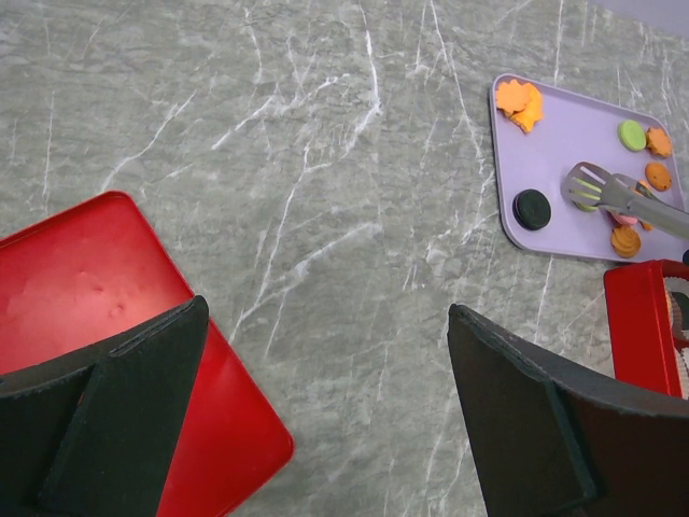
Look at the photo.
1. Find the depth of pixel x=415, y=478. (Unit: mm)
The camera is 358 millimetres from pixel x=415, y=478.
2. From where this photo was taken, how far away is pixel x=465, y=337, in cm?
12.8 centimetres, roughly.
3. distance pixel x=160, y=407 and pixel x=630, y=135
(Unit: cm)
Straight line: 66.0 centimetres.
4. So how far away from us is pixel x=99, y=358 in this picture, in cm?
I'd say 9.1 centimetres.
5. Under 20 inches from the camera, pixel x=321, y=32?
Yes.
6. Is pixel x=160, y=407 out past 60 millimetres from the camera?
Yes.
